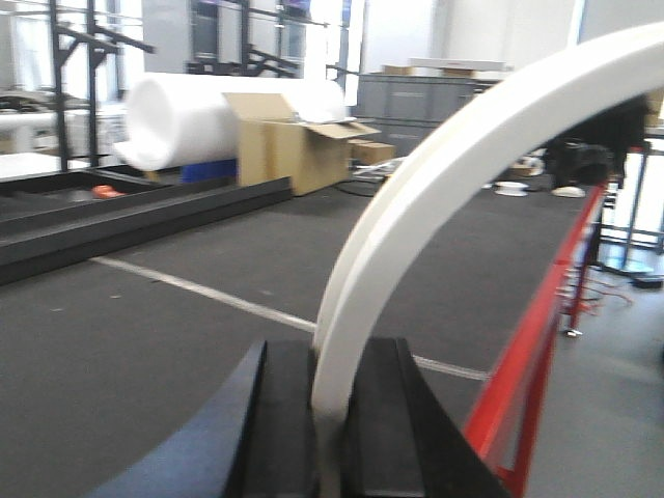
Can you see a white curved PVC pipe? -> yes
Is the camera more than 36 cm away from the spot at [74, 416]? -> yes
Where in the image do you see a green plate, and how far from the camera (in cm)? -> I can't spot any green plate.
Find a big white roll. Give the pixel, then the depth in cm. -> [196, 118], 188.2 cm
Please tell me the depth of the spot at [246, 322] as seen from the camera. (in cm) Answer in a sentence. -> That's 89.2 cm.
